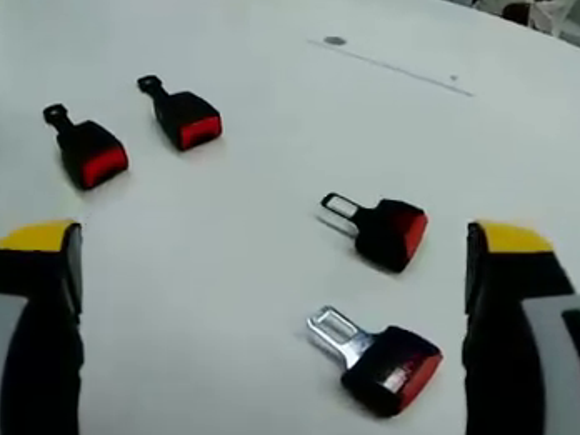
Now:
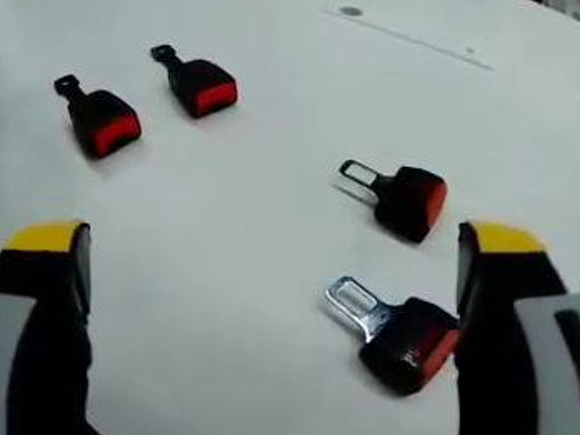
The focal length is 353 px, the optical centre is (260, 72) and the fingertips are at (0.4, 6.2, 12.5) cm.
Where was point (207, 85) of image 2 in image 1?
[192, 118]
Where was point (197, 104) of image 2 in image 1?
[182, 136]
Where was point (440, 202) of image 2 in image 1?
[420, 233]
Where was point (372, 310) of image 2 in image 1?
[352, 338]
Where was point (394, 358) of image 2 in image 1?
[374, 383]
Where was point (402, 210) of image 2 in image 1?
[382, 241]
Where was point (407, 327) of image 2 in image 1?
[386, 354]
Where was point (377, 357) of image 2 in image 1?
[358, 382]
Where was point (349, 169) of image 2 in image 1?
[330, 201]
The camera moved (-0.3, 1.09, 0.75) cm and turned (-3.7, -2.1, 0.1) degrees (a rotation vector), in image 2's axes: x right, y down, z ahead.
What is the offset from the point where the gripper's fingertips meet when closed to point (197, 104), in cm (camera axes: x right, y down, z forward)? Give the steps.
In image 1: (182, 136)
Lens distortion: small
Without the rotation = (182, 136) rotated by (3.7, 2.1, -0.1) degrees = (196, 112)
Disparity in y = 112 - 104 = 8 px, too small to triangulate
Estimated depth ≈ 32.2 cm
Right of the camera = (x - centre x) * depth / focal length = (197 - 260) * 32.2 / 353 = -5.7 cm
Down from the camera = (y - centre y) * depth / focal length = (104 - 72) * 32.2 / 353 = 2.9 cm
Offset = (right, down, depth) - fingertips = (-5.7, 2.9, 32.2) - (0.4, 6.2, 12.5) = (-6.1, -3.3, 19.7) cm
Would closing now pinch that exact spot? no
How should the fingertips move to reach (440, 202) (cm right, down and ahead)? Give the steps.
In image 1: (420, 233)
Lens distortion: too large to triangulate
Estimated depth ≈ 22.1 cm
Right of the camera ≈ 13.2 cm
Down from the camera ≈ 9.5 cm
Offset = (right, down, depth) - fingertips = (13.2, 9.5, 22.1) - (0.4, 6.2, 12.5) = (12.8, 3.3, 9.6) cm
Would closing now pinch that exact spot? no
